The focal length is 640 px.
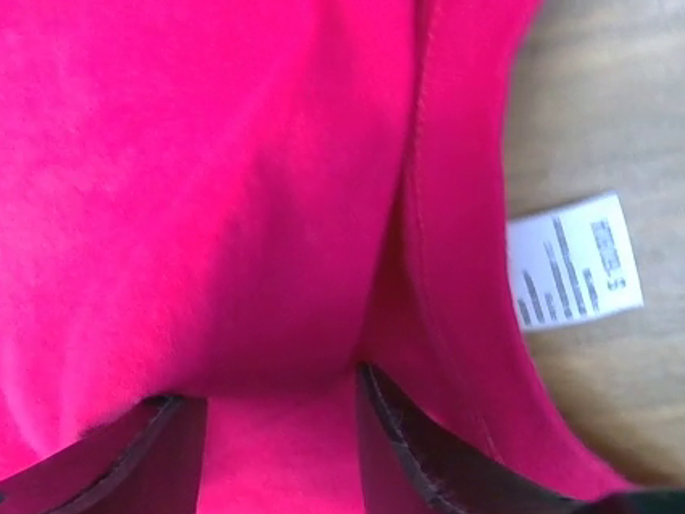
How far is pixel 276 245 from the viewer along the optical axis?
135 mm

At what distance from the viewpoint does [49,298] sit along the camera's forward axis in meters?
0.154

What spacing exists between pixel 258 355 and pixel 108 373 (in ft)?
0.125

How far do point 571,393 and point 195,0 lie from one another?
114 millimetres

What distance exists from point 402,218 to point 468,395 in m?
0.044

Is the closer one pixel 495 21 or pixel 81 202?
pixel 495 21

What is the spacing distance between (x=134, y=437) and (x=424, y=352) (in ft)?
0.233

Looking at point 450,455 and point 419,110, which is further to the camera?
point 419,110

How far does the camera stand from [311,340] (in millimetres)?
143

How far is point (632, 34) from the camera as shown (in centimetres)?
11.5

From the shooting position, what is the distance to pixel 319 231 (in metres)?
0.135

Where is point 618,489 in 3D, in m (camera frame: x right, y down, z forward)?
(0.063, 0.053, 0.145)

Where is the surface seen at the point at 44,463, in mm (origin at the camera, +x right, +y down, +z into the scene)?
(-42, 29, 86)

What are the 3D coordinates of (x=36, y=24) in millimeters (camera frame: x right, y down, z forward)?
(-64, -49, 132)

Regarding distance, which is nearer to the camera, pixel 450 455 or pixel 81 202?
pixel 450 455

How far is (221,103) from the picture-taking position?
0.427 ft

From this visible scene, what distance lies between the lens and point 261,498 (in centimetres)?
17.4

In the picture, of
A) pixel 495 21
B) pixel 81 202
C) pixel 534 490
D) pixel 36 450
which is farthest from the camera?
pixel 36 450

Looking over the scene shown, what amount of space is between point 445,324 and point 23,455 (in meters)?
0.122

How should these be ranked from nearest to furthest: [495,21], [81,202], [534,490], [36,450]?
[534,490], [495,21], [81,202], [36,450]

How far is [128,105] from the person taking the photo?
0.135m

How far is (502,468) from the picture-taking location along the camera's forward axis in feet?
0.282

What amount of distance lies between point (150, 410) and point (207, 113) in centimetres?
6.1
